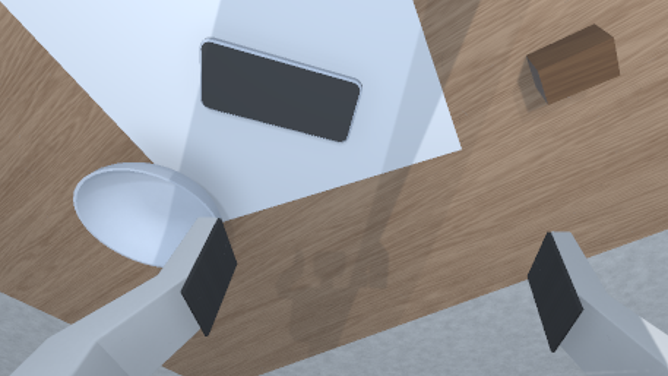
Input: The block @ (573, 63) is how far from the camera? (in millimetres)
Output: 269 millimetres
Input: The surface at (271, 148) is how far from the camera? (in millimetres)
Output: 407 millimetres
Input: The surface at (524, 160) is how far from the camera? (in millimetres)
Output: 372 millimetres
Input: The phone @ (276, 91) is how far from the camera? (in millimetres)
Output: 353 millimetres
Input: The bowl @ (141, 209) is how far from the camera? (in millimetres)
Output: 487 millimetres
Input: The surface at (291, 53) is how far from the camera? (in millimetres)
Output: 335 millimetres
